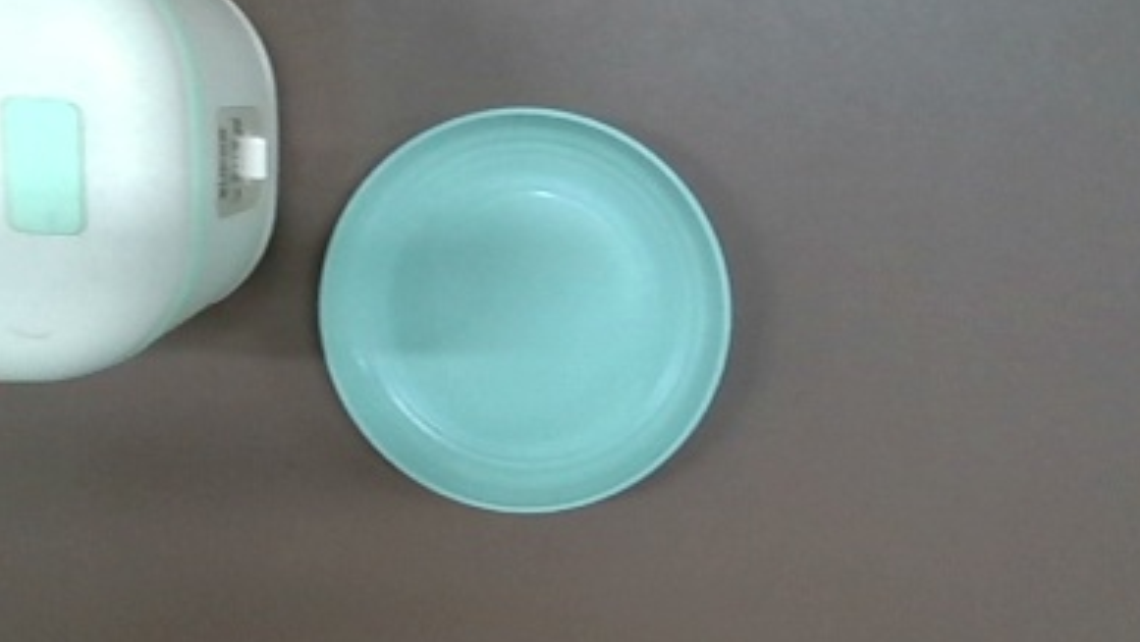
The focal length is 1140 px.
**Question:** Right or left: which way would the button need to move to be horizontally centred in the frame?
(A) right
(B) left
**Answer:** (A)

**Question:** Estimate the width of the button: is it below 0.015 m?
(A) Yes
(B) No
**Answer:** (B)

